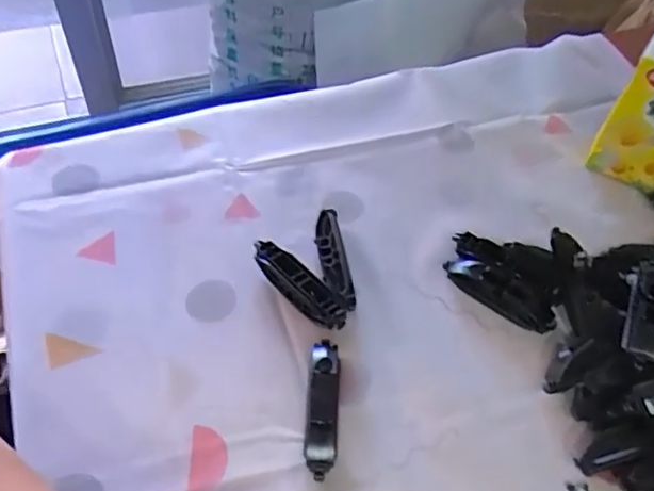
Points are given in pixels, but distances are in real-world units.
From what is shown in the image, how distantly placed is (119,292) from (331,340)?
0.139m

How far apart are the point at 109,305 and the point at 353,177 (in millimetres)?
199

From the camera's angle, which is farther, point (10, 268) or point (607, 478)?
point (10, 268)

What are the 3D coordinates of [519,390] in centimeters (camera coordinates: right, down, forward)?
(12.0, 9.0, 38.1)

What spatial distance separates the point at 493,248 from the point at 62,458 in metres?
0.301

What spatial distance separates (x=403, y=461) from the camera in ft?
1.134

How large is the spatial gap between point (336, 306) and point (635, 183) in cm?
27.3

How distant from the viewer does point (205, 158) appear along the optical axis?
47.5 centimetres

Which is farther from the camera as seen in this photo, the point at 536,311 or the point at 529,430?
the point at 536,311

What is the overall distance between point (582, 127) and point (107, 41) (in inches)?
39.03

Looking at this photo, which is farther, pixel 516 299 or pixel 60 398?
pixel 516 299

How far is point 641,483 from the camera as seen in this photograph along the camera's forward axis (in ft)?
1.086

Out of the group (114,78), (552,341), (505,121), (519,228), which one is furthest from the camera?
(114,78)

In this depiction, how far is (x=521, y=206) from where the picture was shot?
0.477m

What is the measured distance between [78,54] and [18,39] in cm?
24.6

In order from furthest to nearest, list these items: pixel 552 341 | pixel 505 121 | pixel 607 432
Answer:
1. pixel 505 121
2. pixel 552 341
3. pixel 607 432

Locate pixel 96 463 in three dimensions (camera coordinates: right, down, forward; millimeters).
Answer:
(-127, 121, 340)

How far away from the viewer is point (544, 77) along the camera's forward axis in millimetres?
580

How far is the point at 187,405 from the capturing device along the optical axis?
1.195 feet

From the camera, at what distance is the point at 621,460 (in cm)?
34.0

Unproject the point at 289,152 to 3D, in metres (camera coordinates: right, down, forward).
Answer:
(-0.030, -0.072, 0.486)

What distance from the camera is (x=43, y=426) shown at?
0.352m

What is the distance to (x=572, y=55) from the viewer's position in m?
0.584
